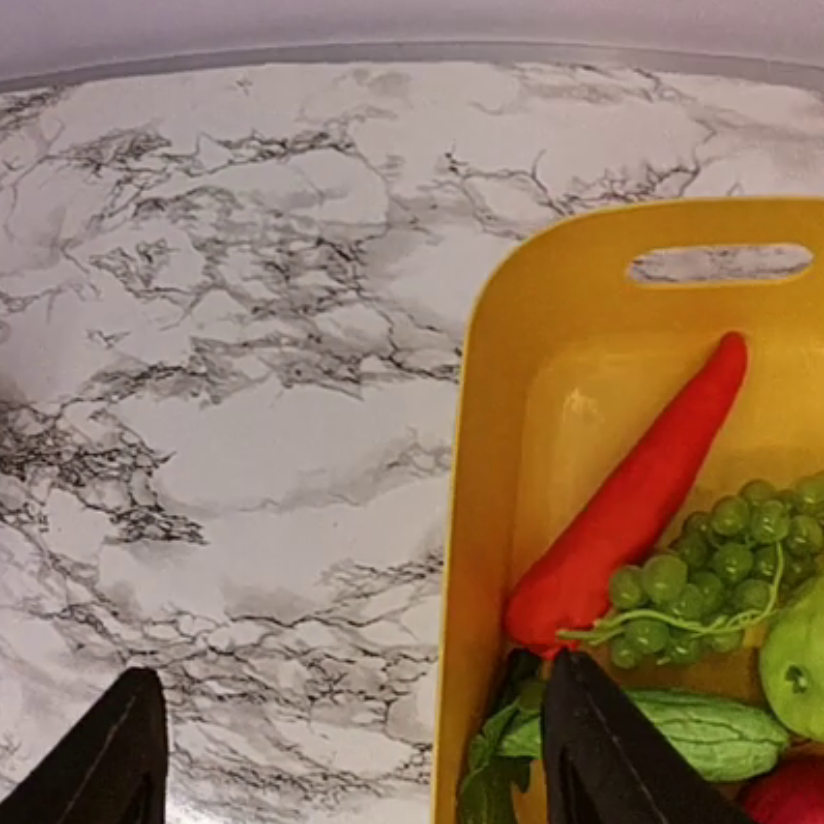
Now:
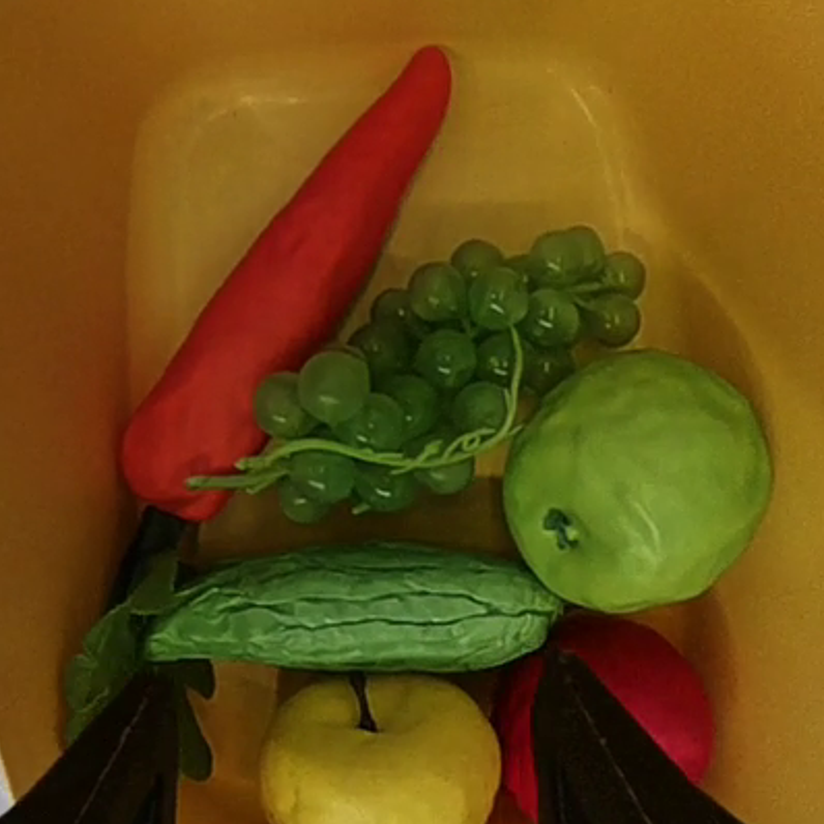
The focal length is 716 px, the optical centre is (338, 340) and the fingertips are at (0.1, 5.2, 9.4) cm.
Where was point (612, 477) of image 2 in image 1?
out of view
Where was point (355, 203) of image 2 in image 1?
[681, 452]
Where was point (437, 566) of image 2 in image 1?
[709, 703]
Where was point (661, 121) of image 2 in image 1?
out of view
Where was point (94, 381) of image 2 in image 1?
[499, 560]
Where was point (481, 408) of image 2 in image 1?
[752, 596]
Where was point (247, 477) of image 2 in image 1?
[594, 632]
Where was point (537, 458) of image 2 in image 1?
[785, 631]
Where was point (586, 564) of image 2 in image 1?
[810, 703]
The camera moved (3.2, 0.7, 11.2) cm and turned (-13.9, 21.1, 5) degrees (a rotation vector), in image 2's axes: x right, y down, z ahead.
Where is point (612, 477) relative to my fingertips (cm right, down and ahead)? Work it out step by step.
Match in image 1: out of view, so can't triangulate
Estimated depth ≈ 16.7 cm
Right of the camera ≈ 6.8 cm
Down from the camera ≈ 3.4 cm
From the fingertips = (right, down, depth) - fingertips = (6.8, 3.4, 16.7) - (0.1, 5.2, 9.4) = (6.7, -1.8, 7.3) cm
If I closed now, would that point be between the fingertips? no
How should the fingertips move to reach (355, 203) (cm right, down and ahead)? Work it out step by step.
Match in image 1: (681, 452)
Lens distortion: too large to triangulate
Estimated depth ≈ 21.6 cm
Right of the camera = (x - centre x) · depth / focal length = (355 - 338) · 21.6 / 716 = 0.5 cm
Down from the camera = (y - centre y) · depth / focal length = (203 - 340) · 21.6 / 716 = -4.1 cm
From the fingertips = (right, down, depth) - fingertips = (0.5, -4.1, 21.6) - (0.1, 5.2, 9.4) = (0.4, -9.3, 12.2) cm
If I closed now, would that point be between the fingertips? no
